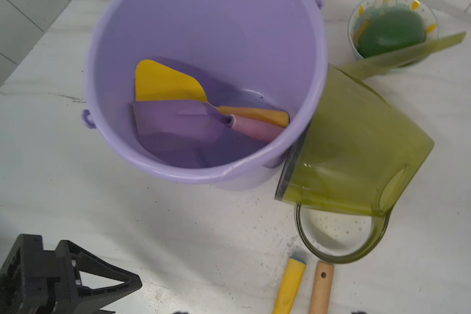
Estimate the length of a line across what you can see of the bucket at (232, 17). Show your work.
Real span ≈ 20.6 cm
Edges: (84, 70), (325, 81)
Span in pixels = √((325 − 84)² + (81 − 70)²) = 241 px
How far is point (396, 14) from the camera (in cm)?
34.1
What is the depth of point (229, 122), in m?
0.290
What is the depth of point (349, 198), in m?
0.288
